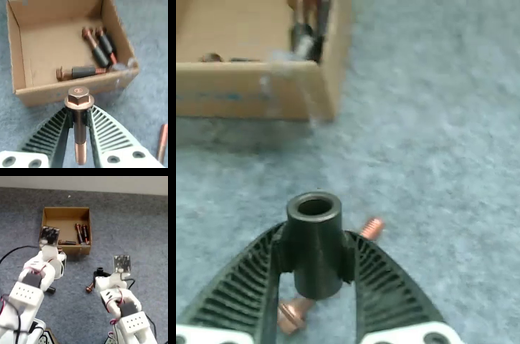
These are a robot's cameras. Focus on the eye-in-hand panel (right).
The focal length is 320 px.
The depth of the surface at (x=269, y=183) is 20 centimetres.
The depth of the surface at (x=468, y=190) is 18 centimetres.
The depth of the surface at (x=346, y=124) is 21 centimetres.
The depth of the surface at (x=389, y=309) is 8 centimetres.
